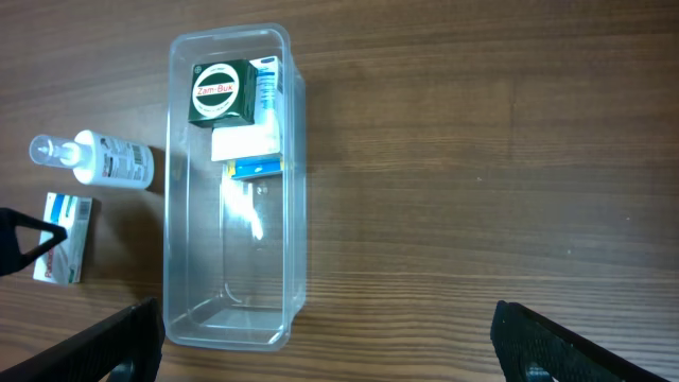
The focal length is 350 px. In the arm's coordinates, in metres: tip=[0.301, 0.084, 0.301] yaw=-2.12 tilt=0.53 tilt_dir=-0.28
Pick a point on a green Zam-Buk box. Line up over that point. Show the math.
Green Zam-Buk box: pixel (225, 80)
Where the gripper would land: (379, 241)
Error right in the image ~ -0.147 m
Error up in the image ~ 0.164 m
Image right, in the arm's axes = (cos(yaw), sin(yaw)) = (cos(-2.12), sin(-2.12)) = (-0.522, -0.853)
Image up, in the arm's axes = (-sin(yaw), cos(yaw)) = (0.853, -0.522)
Move = error right * image right + error up * image up = -0.147 * (-0.522, -0.853) + 0.164 * (0.853, -0.522) = (0.217, 0.040) m
Goal = tip + move = (0.301, 0.084) + (0.217, 0.040) = (0.518, 0.124) m
Length of the move = sqrt(0.217**2 + 0.040**2) = 0.221 m
Already lined up (within 0.02 m)? 0.221 >= 0.02, so no
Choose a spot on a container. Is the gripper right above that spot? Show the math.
Container: pixel (234, 272)
Where the gripper would land: (379, 241)
Error right in the image ~ -0.181 m
Error up in the image ~ -0.042 m
Image right, in the arm's axes = (cos(yaw), sin(yaw)) = (cos(-2.12), sin(-2.12)) = (-0.522, -0.853)
Image up, in the arm's axes = (-sin(yaw), cos(yaw)) = (0.853, -0.522)
Move = error right * image right + error up * image up = -0.181 * (-0.522, -0.853) + (-0.042) * (0.853, -0.522) = (0.059, 0.176) m
Goal = tip + move = (0.301, 0.084) + (0.059, 0.176) = (0.360, 0.260) m
Length of the move = sqrt(0.059**2 + 0.176**2) = 0.186 m
Lined up (within 0.02 m)? 0.186 >= 0.02, so no
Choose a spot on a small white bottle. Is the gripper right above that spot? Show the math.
Small white bottle: pixel (109, 160)
Where the gripper would land: (379, 241)
Error right in the image ~ -0.302 m
Error up in the image ~ 0.092 m
Image right, in the arm's axes = (cos(yaw), sin(yaw)) = (cos(-2.12), sin(-2.12)) = (-0.522, -0.853)
Image up, in the arm's axes = (-sin(yaw), cos(yaw)) = (0.853, -0.522)
Move = error right * image right + error up * image up = -0.302 * (-0.522, -0.853) + 0.092 * (0.853, -0.522) = (0.236, 0.210) m
Goal = tip + move = (0.301, 0.084) + (0.236, 0.210) = (0.537, 0.294) m
Length of the move = sqrt(0.236**2 + 0.210**2) = 0.316 m
Lined up (within 0.02 m)? 0.316 >= 0.02, so no
